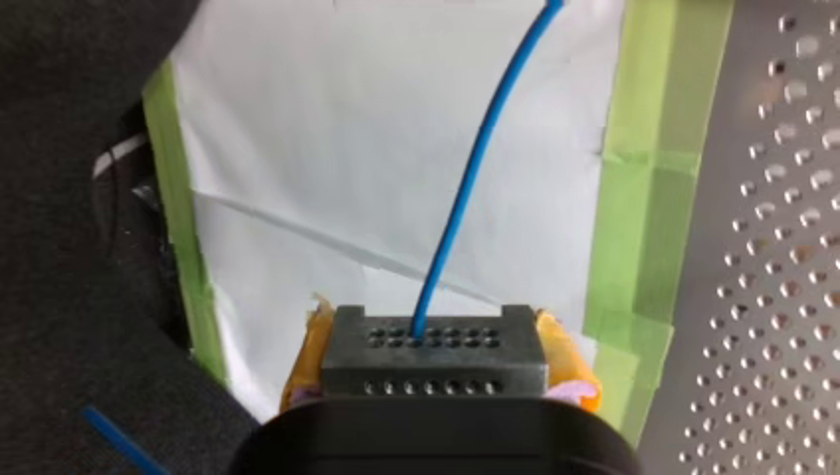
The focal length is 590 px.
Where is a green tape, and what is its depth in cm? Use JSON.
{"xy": [159, 95], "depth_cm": 53.2}
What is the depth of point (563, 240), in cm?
36.9
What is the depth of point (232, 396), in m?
0.646
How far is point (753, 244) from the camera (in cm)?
31.4
